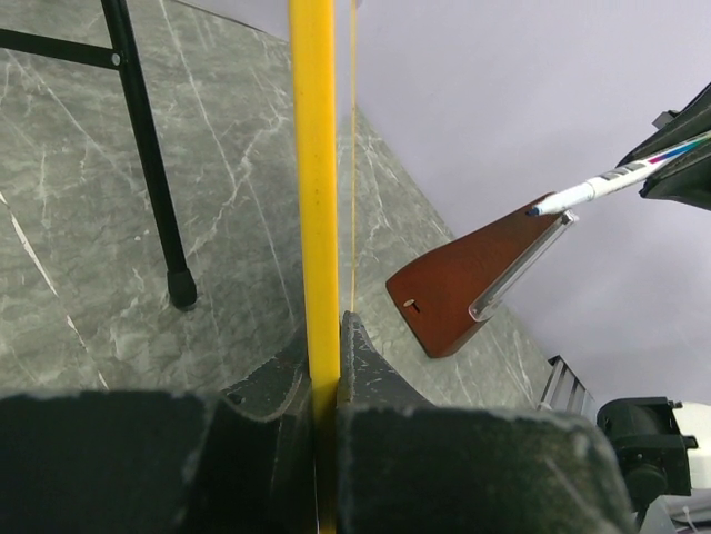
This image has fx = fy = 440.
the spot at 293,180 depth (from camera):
50.7 cm
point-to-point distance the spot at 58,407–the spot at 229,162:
44.2 cm
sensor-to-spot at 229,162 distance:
44.6 cm
